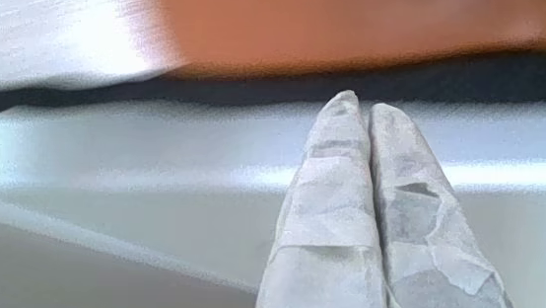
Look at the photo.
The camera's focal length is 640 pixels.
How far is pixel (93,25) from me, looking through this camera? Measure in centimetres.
about 20.3cm
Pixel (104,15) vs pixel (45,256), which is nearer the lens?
pixel (104,15)
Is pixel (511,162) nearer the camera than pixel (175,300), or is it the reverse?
pixel (511,162)
